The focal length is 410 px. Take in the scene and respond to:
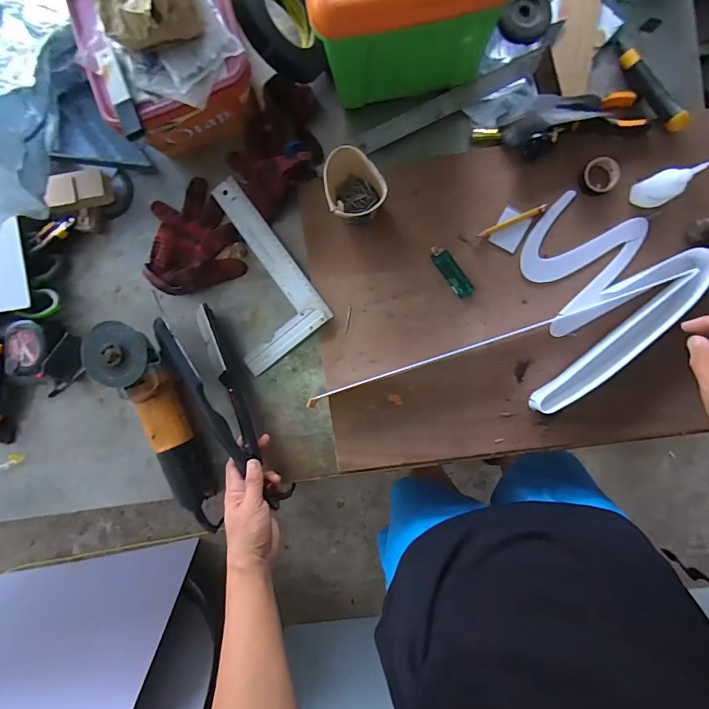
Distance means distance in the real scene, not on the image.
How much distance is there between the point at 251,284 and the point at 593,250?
0.479 metres

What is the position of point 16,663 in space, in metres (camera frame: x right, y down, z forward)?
(-1.099, 1.008, 1.339)

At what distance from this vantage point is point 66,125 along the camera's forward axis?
0.617m

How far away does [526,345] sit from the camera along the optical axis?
569 millimetres

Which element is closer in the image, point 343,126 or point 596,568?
point 596,568

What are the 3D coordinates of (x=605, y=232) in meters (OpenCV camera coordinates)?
(0.338, -0.164, 0.553)

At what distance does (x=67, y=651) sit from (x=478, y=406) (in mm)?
1775

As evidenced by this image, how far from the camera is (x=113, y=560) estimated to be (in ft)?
4.906

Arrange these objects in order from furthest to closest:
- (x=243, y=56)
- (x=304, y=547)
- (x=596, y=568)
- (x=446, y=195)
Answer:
(x=304, y=547) > (x=446, y=195) > (x=243, y=56) > (x=596, y=568)

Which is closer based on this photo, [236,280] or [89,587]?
[236,280]

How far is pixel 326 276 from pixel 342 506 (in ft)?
3.252

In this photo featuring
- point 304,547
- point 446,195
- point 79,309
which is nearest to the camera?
point 446,195

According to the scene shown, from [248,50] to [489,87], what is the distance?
31.5 centimetres

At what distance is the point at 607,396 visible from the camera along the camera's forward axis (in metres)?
0.556

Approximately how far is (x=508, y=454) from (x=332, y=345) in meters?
0.296

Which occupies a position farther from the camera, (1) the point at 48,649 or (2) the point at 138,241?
(1) the point at 48,649

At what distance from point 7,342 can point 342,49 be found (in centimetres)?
60.7

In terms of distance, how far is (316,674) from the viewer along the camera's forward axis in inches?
51.77

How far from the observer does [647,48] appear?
54.7 centimetres

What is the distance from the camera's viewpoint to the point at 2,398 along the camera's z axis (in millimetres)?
624

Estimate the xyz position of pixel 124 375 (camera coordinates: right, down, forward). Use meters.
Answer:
(-0.303, 0.027, 0.542)

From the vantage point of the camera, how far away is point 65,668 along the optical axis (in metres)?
1.442

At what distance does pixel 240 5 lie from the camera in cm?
48.4
